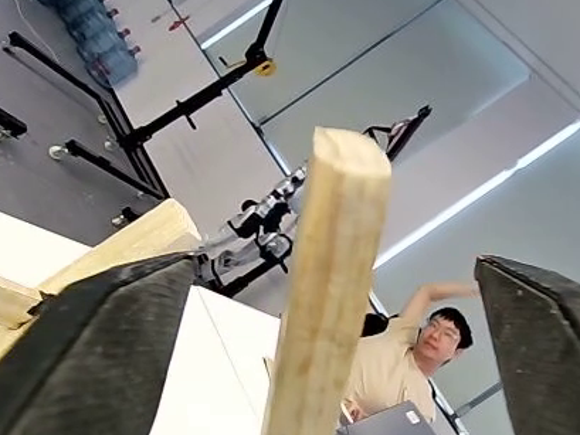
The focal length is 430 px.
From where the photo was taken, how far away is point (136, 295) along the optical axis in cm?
8.0

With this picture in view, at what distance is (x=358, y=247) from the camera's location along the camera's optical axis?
0.073 m

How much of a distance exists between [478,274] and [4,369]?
3.55 inches

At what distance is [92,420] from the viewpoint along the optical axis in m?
0.066

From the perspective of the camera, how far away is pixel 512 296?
7.8cm

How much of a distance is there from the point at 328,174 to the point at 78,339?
0.043m

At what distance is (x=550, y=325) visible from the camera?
63mm

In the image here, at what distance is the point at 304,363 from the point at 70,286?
44 mm

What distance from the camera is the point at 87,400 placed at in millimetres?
64

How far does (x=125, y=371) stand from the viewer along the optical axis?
0.074 m

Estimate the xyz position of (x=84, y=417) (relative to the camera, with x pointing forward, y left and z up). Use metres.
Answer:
(0.064, 0.028, -0.028)

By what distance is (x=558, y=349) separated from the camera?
0.199 ft

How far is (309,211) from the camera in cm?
7.4

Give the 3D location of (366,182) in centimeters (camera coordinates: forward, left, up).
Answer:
(6.9, -1.3, 0.6)

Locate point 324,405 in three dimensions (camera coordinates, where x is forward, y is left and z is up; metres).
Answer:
(0.089, -0.007, -0.040)
